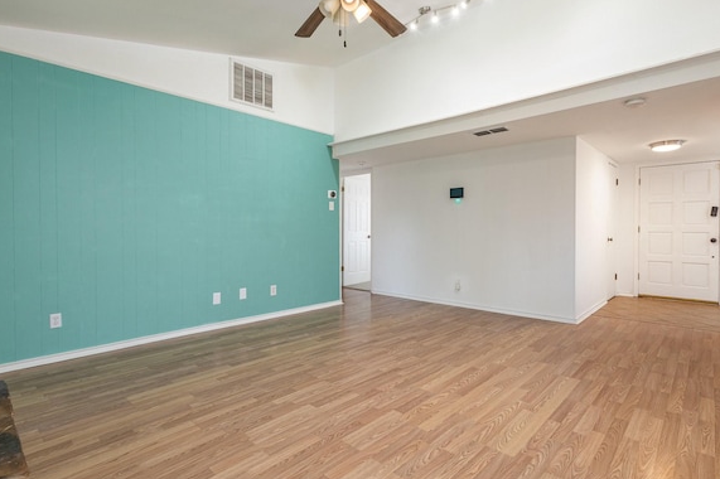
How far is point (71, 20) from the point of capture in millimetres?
3165

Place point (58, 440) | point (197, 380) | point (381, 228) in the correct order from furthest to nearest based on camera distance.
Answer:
point (381, 228) → point (197, 380) → point (58, 440)

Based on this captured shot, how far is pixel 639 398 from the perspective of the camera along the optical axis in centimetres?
251

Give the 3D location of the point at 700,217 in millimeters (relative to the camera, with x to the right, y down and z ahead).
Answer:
(5459, -353, 5629)

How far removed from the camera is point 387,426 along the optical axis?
221cm

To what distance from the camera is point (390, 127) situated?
4.76 meters

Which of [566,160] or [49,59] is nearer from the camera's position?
[49,59]

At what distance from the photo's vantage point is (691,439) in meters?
2.02

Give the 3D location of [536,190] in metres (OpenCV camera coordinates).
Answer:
(2.36, -0.65, 4.75)

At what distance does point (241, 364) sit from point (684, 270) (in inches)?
272

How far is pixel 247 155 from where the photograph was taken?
15.2 ft

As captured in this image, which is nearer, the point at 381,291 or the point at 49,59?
the point at 49,59

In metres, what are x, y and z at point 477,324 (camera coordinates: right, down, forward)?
(1.48, 1.07, 4.51)

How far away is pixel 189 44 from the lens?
3947 millimetres

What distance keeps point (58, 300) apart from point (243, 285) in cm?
181

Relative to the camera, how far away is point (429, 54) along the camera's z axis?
4.28 m

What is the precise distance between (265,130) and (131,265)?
89.9 inches

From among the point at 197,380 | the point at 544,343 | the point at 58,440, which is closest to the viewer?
the point at 58,440

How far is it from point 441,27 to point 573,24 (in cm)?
144

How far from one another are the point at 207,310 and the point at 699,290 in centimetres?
738

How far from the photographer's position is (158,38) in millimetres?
3709

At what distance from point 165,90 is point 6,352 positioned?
2850 mm

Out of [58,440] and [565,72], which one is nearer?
[58,440]
